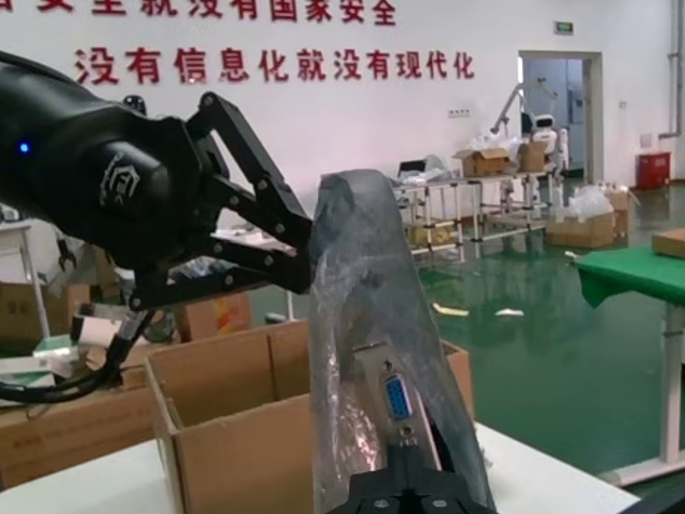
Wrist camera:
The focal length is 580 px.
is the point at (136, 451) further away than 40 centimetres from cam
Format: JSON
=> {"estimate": true}
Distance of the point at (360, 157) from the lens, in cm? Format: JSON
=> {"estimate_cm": 582.7}
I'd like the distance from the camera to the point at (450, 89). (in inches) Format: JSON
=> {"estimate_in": 244.5}
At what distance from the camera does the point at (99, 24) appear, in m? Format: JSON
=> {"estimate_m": 4.655}
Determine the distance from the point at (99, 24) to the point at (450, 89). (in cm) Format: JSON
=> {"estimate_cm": 347.2}
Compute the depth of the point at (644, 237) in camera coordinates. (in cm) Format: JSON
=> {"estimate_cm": 477.3}
